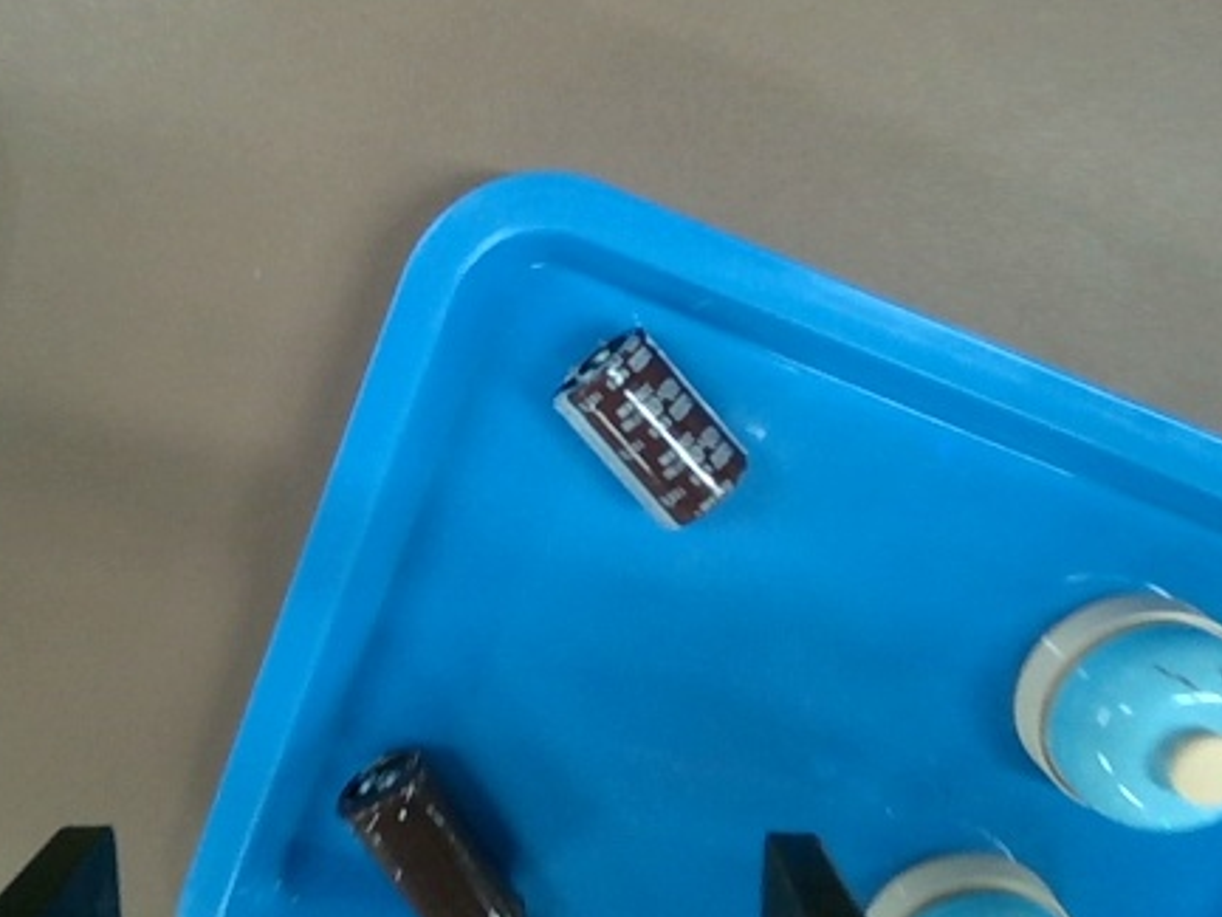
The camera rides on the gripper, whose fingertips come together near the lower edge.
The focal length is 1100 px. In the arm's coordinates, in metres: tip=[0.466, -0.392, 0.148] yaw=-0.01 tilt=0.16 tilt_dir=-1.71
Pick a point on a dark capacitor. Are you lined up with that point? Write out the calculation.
Dark capacitor: at (433, 856)
Going straight down, the gripper lands at: (483, 565)
Offset right in the image ~ -0.015 m
Offset up in the image ~ -0.080 m
Image right, in the arm's axes = (cos(yaw), sin(yaw)) = (cos(-0.01), sin(-0.01)) = (1.000, -0.010)
Image up, in the arm's axes = (-sin(yaw), cos(yaw)) = (0.010, 1.000)
Move = offset right * image right + offset up * image up = -0.015 * (1.000, -0.010) + (-0.080) * (0.010, 1.000) = (-0.016, -0.080) m
New position = tip + move = (0.466, -0.392) + (-0.016, -0.080) = (0.450, -0.472) m
Length of the move = sqrt((-0.016)**2 + (-0.080)**2) = 0.082 m
Lined up (within 0.02 m)? 0.082 >= 0.02, so no
